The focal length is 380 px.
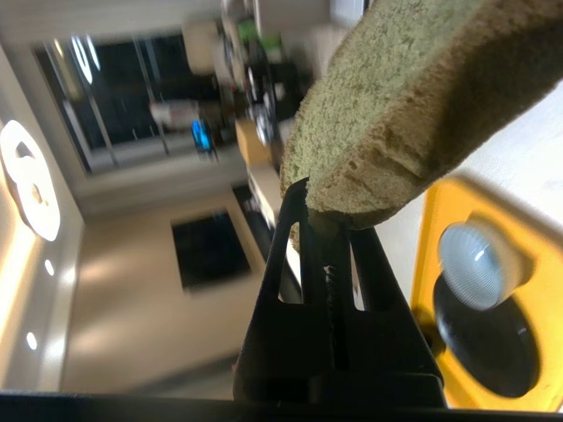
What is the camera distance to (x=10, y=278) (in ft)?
11.01

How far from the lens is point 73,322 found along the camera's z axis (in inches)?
146.62

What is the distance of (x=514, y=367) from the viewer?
0.54 metres

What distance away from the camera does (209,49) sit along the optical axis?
4.00m

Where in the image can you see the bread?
[406, 111]

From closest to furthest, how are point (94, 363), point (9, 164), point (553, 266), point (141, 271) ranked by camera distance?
point (553, 266) → point (9, 164) → point (94, 363) → point (141, 271)

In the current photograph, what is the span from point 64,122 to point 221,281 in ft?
8.83

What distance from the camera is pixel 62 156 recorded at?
4.61 m

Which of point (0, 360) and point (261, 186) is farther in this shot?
point (261, 186)

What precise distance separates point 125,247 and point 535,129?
4694 millimetres

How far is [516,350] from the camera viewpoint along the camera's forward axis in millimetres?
527

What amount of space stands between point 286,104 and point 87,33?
227.9 cm

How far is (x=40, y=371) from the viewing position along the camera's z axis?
10.650 ft

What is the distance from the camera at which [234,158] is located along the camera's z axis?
16.866 feet

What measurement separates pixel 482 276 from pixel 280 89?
3.13m

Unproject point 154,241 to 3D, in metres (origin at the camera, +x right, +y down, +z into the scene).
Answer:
(-1.534, 0.371, 4.566)

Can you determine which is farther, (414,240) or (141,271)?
(141,271)

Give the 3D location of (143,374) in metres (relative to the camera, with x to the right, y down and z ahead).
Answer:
(-1.167, 1.381, 3.178)
